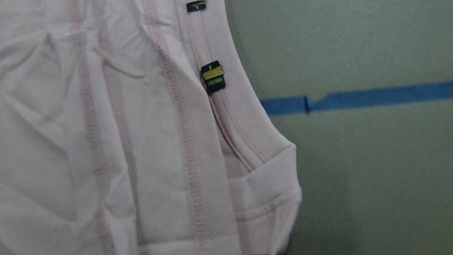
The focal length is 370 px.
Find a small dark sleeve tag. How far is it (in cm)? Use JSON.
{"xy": [212, 73], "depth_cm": 21.5}
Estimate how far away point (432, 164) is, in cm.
18.5
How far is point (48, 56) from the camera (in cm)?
23.9
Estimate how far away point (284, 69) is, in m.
0.213
